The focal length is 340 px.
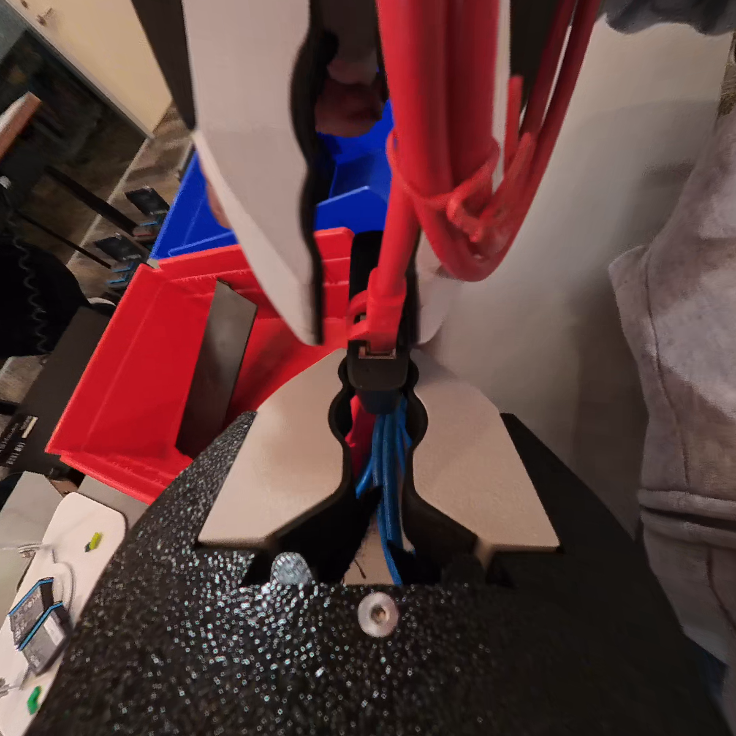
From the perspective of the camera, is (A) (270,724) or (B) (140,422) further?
(B) (140,422)

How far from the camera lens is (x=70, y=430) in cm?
33.6

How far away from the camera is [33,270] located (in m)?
1.368

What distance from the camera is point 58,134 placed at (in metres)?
3.082

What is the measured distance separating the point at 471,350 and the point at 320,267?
0.213 meters

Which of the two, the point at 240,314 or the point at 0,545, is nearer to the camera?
the point at 240,314

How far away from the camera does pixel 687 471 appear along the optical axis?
119 millimetres

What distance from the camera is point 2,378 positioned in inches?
111.45

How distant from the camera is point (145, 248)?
569 millimetres

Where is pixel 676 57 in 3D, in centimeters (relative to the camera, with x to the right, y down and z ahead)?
(26.4, -26.5, 29.3)

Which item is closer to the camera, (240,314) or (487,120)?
(487,120)

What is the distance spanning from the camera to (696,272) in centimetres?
12.2

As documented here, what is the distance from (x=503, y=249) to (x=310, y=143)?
5.2 centimetres

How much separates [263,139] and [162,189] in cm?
343.2

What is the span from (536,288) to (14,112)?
1845mm

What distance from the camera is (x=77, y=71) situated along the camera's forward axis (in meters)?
2.963

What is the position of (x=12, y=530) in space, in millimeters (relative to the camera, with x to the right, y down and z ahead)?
(-513, 236, 499)

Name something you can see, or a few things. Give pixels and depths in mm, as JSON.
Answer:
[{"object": "blue plastic bin", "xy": [188, 219], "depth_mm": 426}, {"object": "red ethernet plug", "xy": [379, 320], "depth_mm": 87}, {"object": "flat black panel", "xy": [219, 359], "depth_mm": 351}]
